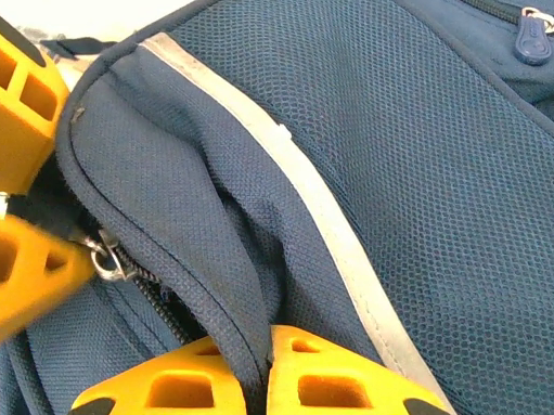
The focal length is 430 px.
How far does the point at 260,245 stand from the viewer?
10.7 cm

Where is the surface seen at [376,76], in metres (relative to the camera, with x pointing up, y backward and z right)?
(0.040, -0.130, 0.031)

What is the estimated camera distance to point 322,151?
0.116 meters

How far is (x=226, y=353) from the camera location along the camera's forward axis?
73mm

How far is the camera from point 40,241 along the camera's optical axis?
0.099m

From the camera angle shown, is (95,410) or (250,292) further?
(250,292)

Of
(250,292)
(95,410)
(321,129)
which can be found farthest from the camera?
(321,129)

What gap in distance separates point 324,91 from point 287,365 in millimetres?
79

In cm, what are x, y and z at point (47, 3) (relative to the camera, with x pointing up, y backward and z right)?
(18.0, -35.8, -20.3)

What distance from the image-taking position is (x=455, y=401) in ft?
0.339

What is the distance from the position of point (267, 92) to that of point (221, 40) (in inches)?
0.89

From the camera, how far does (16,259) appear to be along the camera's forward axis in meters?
0.093

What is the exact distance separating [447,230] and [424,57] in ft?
0.185

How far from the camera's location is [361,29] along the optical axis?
134 mm

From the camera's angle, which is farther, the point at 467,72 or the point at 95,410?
the point at 467,72

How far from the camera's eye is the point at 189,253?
8.0 cm

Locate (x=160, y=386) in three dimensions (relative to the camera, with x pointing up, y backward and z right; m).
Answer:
(-0.030, -0.070, -0.019)

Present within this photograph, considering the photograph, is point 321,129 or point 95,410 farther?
point 321,129

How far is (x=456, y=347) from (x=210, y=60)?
3.95 inches

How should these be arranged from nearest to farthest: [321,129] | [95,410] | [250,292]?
1. [95,410]
2. [250,292]
3. [321,129]

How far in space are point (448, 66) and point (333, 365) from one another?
0.337ft

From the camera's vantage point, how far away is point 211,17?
0.414 ft

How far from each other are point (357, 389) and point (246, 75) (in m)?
0.086
